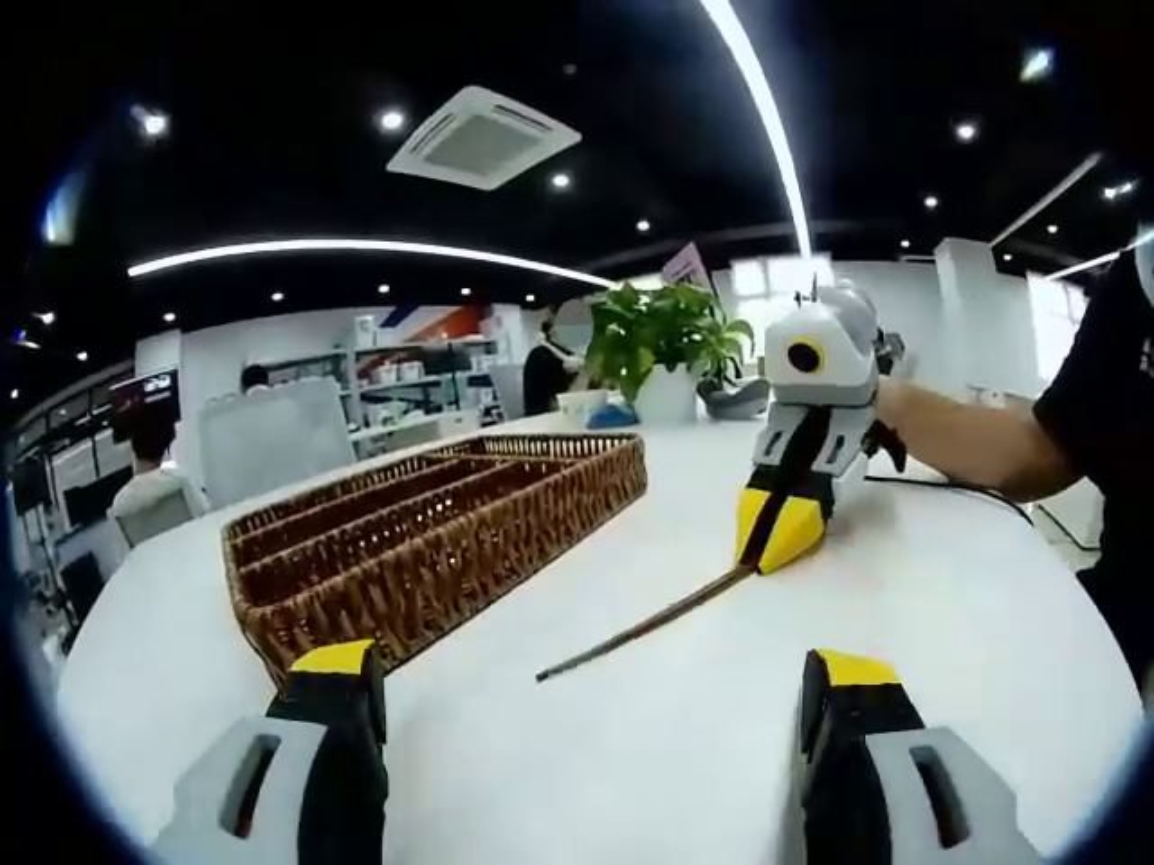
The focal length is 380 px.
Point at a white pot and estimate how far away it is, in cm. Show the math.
Position in the image: (668, 397)
Endpoints: (639, 394), (695, 394)
Span in pixels = 695 - 639 = 56 px
Actual span: about 11.7 cm
Distance = focal length * actual span / span in pixels = 380 * 11.7 / 56 = 79.4 cm
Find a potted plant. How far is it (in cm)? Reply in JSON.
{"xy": [668, 337], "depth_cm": 70.3}
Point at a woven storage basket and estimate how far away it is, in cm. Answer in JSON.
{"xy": [390, 554], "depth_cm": 14.4}
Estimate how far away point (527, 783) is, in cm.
8.2
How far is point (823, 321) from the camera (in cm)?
19.3
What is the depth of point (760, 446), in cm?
24.1
